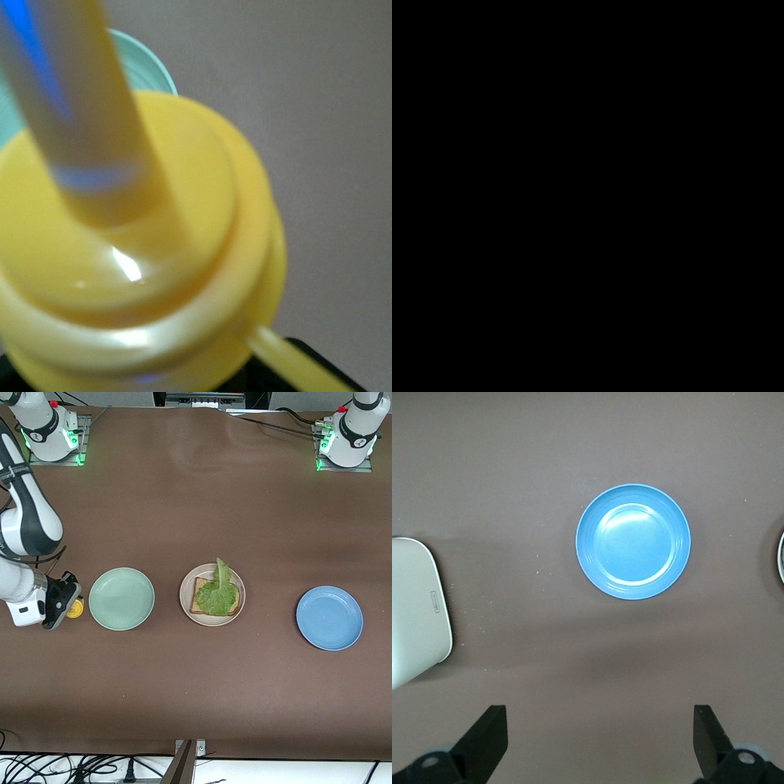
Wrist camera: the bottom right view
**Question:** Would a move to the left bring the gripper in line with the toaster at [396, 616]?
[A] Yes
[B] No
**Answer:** A

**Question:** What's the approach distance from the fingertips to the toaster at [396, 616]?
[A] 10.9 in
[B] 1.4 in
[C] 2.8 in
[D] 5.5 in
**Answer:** A

